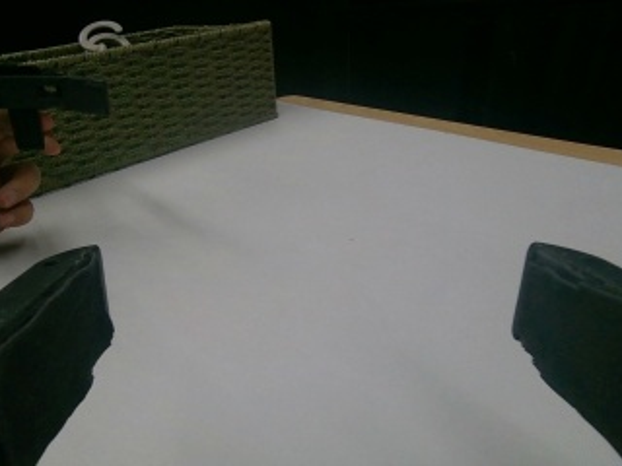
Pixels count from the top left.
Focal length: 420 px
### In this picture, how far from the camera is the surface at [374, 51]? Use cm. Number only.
153.3

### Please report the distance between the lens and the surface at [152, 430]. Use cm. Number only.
17.0

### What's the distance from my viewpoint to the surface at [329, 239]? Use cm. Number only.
29.7

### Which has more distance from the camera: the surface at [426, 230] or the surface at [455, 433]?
surface at [426, 230]

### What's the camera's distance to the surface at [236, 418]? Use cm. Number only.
17.5

